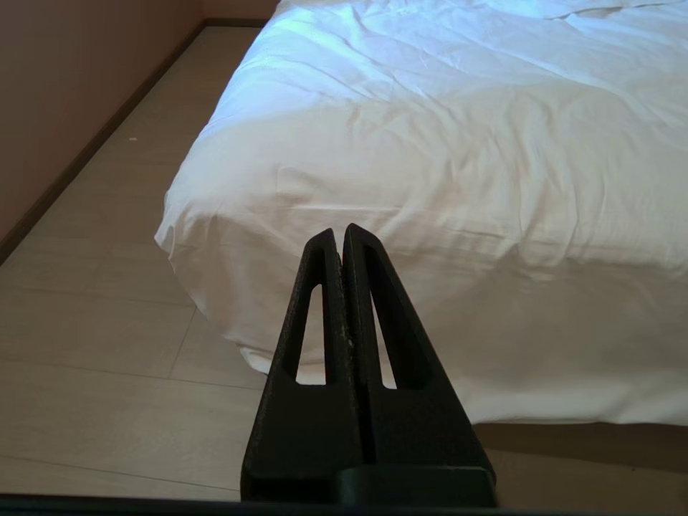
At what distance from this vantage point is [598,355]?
545mm

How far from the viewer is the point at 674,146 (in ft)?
1.763

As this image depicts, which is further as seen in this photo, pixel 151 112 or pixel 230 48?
pixel 230 48

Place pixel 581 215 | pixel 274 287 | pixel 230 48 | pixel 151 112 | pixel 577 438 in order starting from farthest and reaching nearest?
1. pixel 230 48
2. pixel 151 112
3. pixel 577 438
4. pixel 274 287
5. pixel 581 215

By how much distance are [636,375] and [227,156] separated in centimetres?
52.3

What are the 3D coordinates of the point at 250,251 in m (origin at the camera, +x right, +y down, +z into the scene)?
(-0.103, -0.007, 0.502)

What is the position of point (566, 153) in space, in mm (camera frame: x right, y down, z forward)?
(234, -112, 524)

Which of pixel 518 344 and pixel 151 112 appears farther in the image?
pixel 151 112

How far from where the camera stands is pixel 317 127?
0.548 metres

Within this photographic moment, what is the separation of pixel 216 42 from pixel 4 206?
1.320m

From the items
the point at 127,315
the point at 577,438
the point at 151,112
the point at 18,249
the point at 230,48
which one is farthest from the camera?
the point at 230,48

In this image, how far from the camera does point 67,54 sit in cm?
138.0

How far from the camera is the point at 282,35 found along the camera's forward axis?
77.1 centimetres

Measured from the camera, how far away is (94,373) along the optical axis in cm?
95.3

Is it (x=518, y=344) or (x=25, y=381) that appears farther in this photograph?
(x=25, y=381)

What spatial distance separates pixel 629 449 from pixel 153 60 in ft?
6.666

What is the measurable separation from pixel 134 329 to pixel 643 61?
1.062 m

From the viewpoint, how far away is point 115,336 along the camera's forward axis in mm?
1016

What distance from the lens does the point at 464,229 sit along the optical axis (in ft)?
1.550

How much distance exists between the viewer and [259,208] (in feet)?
1.596

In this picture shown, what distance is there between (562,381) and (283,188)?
15.51 inches

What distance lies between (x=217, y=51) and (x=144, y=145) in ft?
2.476

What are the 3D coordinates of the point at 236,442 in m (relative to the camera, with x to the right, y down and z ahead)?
(-0.207, 0.350, 0.868)
